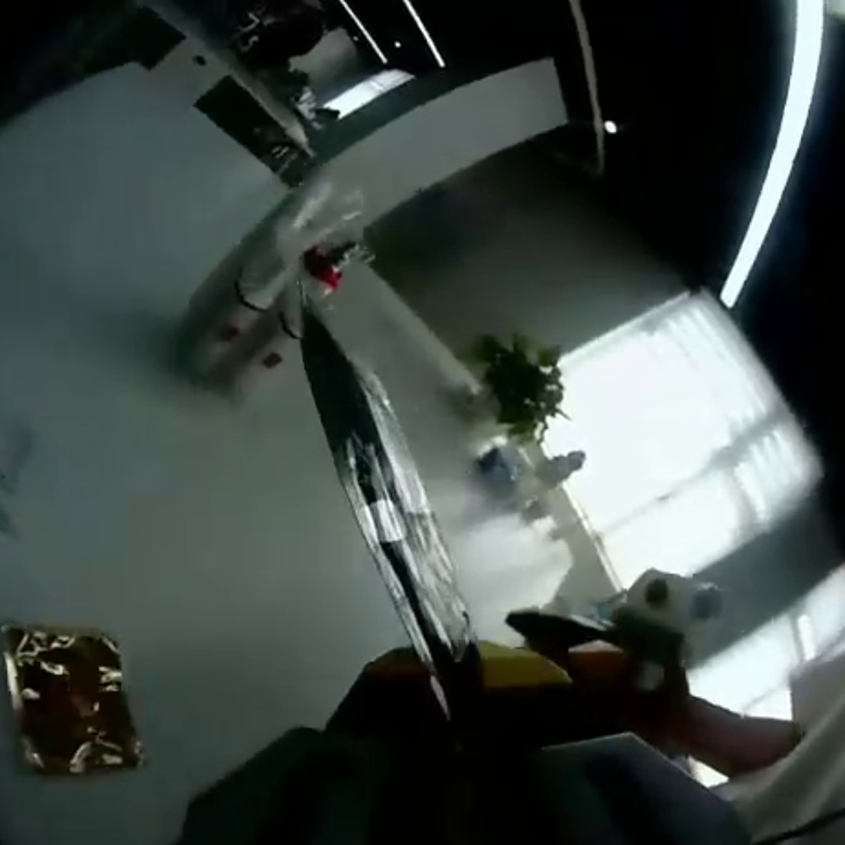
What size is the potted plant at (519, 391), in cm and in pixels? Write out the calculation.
Actual size ≈ 34.7 cm
Endpoints: (514, 335), (525, 440)
Size in pixels = sqrt((525 - 514)^2 + (440 - 335)^2) = 106 px
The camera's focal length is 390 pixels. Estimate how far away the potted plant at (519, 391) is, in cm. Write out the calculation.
Distance from the camera = focal length * actual size / size in pixels = 390 * 34.7 / 106 = 127.7 cm
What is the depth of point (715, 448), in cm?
213.7
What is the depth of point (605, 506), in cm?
229.1
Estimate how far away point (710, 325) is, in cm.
222.1
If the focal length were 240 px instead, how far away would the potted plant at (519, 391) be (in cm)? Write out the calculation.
Distance from the camera = focal length * actual size / size in pixels = 240 * 34.7 / 106 = 78.6 cm
